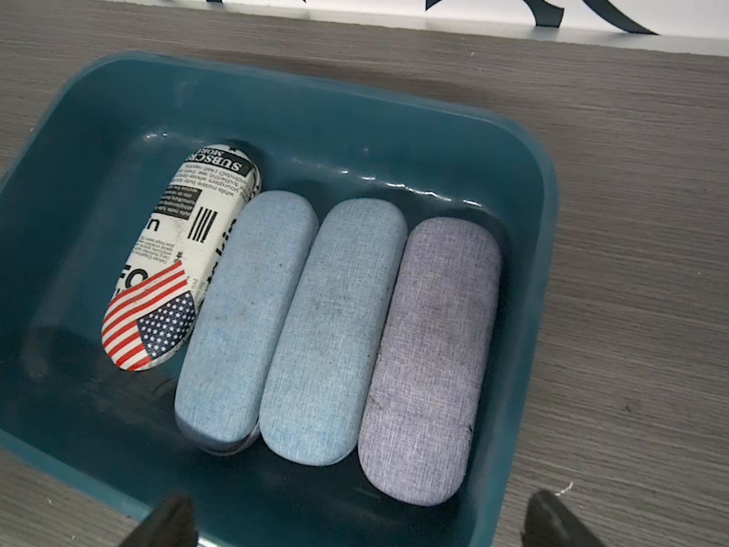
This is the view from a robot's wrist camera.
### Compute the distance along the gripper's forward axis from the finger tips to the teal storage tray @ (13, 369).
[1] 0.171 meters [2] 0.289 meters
1

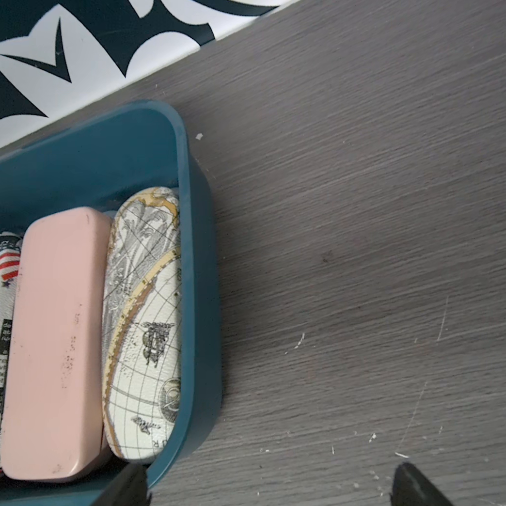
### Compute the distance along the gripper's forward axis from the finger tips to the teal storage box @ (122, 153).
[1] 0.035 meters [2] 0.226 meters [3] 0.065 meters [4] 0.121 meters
2

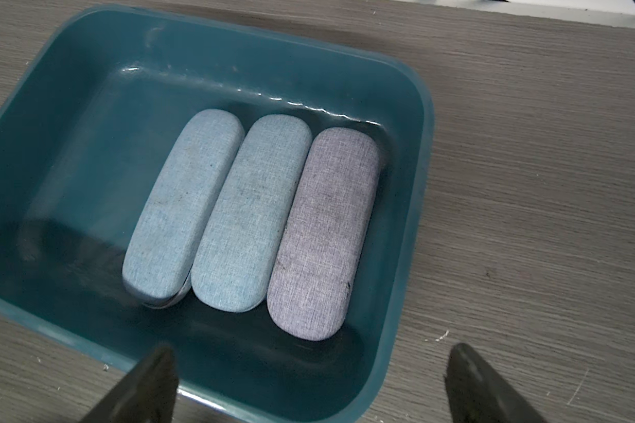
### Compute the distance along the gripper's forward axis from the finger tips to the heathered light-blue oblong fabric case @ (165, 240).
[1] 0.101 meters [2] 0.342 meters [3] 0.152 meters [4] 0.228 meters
3

